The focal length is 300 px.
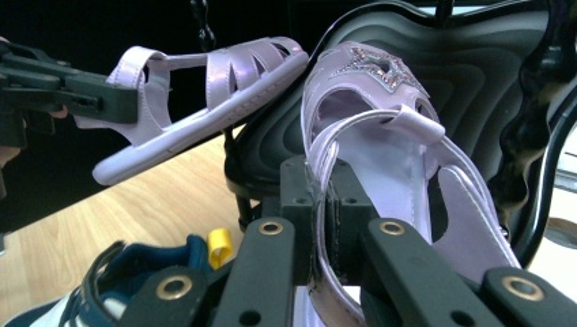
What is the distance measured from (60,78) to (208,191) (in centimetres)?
29.2

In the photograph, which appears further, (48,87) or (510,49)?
(510,49)

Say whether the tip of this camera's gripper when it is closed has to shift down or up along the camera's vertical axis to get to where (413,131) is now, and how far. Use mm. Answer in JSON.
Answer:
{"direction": "up", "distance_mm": 19}

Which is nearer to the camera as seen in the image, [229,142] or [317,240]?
[317,240]

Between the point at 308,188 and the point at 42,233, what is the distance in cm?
49.4

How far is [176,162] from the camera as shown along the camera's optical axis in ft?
1.793

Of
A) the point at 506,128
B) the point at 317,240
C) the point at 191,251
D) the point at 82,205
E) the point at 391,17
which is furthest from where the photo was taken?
the point at 82,205

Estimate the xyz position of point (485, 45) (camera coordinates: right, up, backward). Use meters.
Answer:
(0.184, 0.109, -0.273)

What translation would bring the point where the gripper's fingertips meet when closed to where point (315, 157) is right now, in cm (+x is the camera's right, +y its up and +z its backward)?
(0.2, 0.9, -0.4)

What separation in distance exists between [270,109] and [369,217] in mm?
292

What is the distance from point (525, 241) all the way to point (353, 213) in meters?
0.161

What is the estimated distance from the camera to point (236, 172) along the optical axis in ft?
0.987

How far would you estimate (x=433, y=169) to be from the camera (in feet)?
0.440

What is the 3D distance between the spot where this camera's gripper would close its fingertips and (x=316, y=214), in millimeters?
28

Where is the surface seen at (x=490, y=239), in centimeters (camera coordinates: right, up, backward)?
(6.9, -2.6, -10.0)

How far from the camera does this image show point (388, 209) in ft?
0.413

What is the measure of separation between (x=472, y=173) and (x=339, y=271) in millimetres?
70

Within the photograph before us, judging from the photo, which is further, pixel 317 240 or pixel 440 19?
pixel 440 19

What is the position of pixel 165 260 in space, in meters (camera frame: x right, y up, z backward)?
(-0.109, -0.087, -0.261)

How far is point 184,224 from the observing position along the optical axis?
15.89 inches

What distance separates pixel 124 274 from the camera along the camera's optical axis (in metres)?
0.249

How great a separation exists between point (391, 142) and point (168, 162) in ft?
1.613

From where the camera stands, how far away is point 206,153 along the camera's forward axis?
0.567m

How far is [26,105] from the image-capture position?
16.6 centimetres

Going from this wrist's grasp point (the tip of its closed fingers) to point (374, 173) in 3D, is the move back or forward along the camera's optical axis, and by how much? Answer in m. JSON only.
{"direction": "forward", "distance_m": 0.020}

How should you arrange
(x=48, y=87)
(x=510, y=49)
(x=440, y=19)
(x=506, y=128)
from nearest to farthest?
(x=506, y=128), (x=48, y=87), (x=510, y=49), (x=440, y=19)

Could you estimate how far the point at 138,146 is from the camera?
7.68 inches
